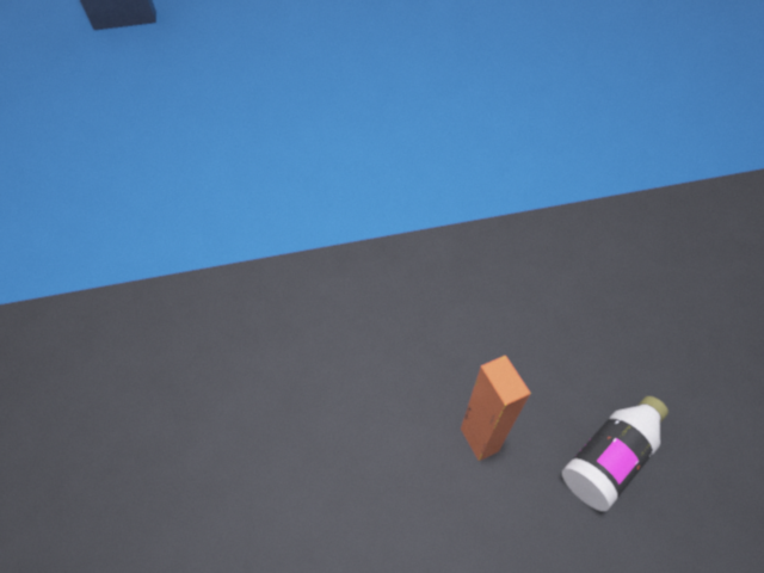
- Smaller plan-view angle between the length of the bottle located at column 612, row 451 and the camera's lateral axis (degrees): 42 degrees
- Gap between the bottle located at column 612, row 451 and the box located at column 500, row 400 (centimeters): 7.0 centimeters
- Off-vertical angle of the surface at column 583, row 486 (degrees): 0 degrees
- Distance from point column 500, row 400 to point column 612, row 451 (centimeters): 18.0 centimeters
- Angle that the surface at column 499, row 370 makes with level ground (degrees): 0 degrees
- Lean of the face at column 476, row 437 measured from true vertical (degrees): 0 degrees
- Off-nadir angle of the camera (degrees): 35 degrees
